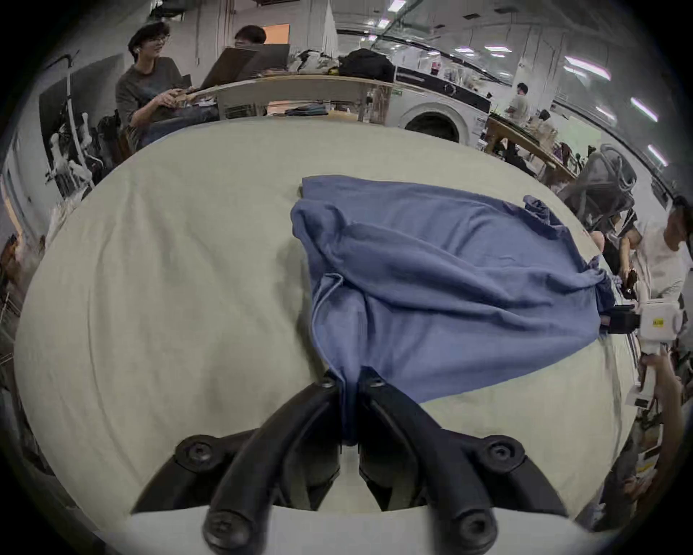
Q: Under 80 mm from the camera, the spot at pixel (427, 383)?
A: No
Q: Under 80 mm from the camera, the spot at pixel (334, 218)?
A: No
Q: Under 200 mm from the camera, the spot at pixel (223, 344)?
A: Yes
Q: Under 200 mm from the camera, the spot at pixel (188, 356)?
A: Yes
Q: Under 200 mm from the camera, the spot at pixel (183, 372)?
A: Yes
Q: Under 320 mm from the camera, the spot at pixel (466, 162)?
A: No
